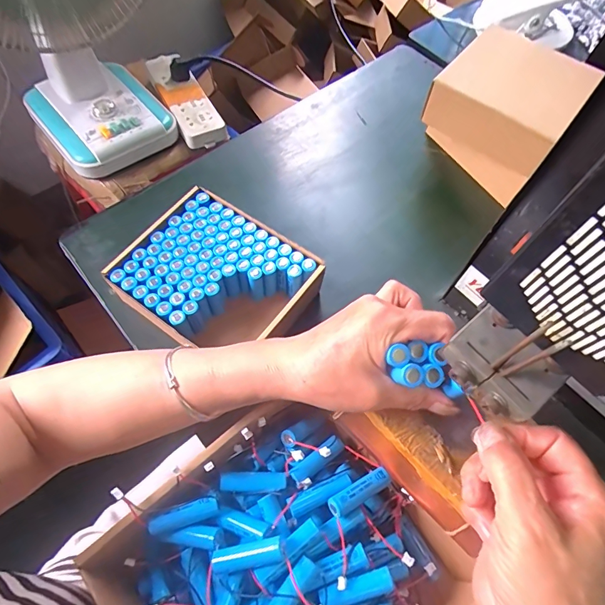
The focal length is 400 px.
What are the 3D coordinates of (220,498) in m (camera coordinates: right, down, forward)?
(-0.062, 0.147, 0.302)

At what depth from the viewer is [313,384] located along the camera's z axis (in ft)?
0.81

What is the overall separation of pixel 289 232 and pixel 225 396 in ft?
0.81

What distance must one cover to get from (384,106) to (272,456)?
0.49 metres

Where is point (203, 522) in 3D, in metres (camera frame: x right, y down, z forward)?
(-0.070, 0.155, 0.285)

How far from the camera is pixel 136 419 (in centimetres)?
28.3

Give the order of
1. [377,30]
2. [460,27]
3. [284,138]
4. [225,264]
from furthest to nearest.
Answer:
[377,30] > [460,27] > [284,138] > [225,264]

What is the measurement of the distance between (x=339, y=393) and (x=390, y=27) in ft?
3.53

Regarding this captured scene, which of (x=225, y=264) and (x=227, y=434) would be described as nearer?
(x=227, y=434)

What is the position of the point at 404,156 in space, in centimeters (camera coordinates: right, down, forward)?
(13.5, -19.3, 53.0)

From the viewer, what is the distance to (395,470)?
0.29m

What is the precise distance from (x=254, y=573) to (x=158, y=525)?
75mm

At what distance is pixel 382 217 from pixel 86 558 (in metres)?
0.43

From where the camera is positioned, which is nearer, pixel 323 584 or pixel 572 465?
pixel 572 465

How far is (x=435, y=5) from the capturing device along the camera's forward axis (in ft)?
3.87

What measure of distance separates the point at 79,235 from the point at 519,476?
46.2 cm

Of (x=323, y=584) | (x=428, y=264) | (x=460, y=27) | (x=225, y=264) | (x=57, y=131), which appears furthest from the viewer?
(x=57, y=131)

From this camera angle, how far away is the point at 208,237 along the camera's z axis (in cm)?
39.8

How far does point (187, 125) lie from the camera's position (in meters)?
0.77

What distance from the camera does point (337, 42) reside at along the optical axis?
1046mm

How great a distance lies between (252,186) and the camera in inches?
20.61

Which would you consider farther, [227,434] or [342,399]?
[227,434]

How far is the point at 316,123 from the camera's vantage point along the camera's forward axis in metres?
0.55
